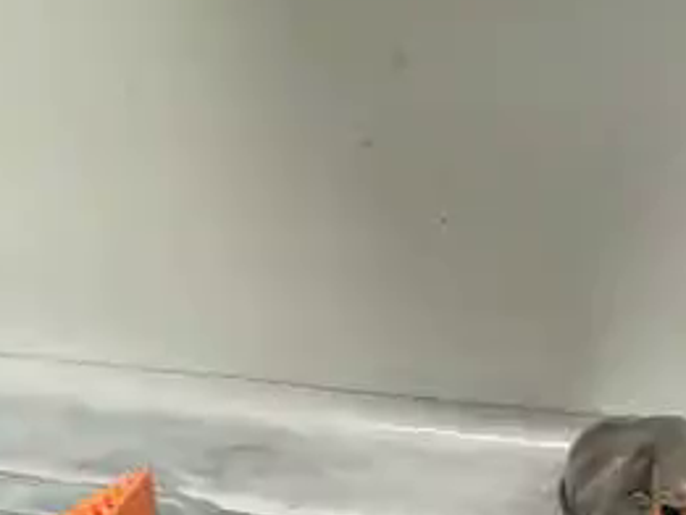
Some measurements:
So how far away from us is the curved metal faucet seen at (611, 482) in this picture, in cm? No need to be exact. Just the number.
21
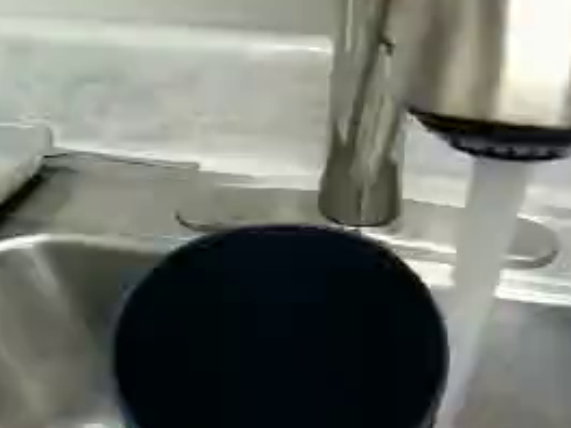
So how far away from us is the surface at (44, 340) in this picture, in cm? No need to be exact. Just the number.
38
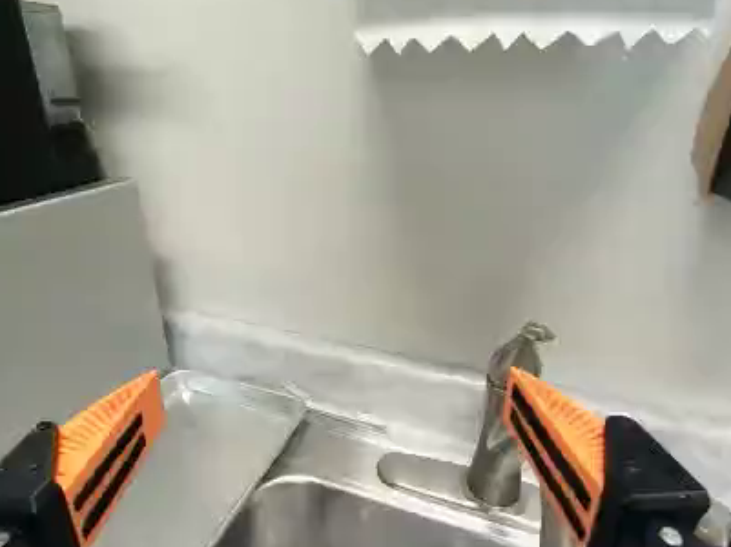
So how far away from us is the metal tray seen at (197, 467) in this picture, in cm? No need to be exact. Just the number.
52
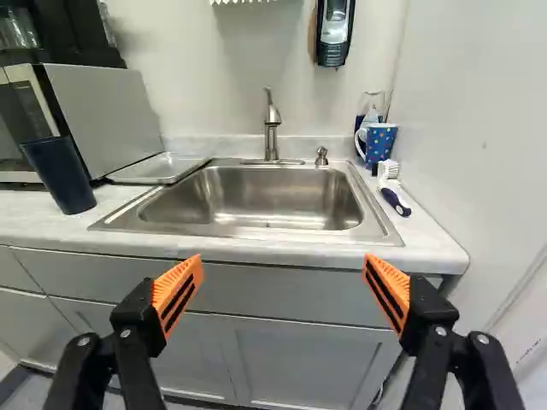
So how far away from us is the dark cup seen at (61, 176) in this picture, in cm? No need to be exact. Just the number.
43
